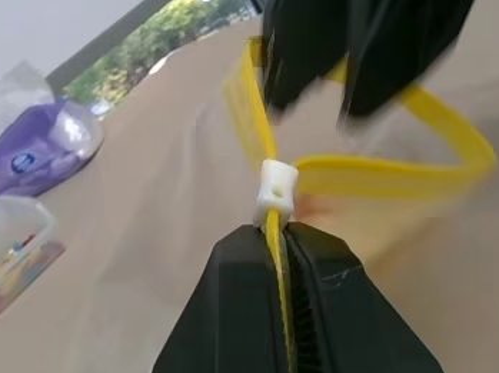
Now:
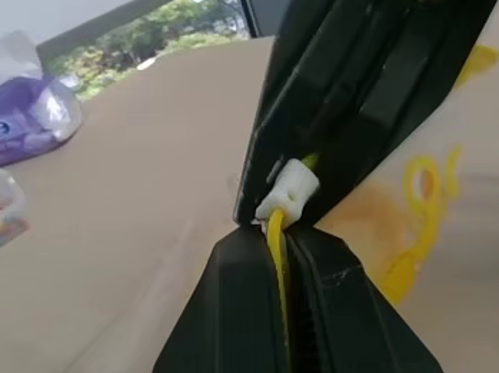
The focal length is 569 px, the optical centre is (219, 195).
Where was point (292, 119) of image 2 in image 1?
moved
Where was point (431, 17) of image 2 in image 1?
moved
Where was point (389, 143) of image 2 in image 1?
moved
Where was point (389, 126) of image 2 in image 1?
moved
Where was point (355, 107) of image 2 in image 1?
moved
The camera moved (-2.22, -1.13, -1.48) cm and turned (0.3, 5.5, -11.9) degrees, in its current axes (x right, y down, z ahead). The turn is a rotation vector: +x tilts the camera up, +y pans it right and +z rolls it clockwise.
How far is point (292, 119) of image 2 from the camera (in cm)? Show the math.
In image 1: it moved, so can't triangulate
Depth ~ 10.6 cm
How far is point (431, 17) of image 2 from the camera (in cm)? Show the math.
In image 1: it moved, so can't triangulate
Depth ~ 11.2 cm
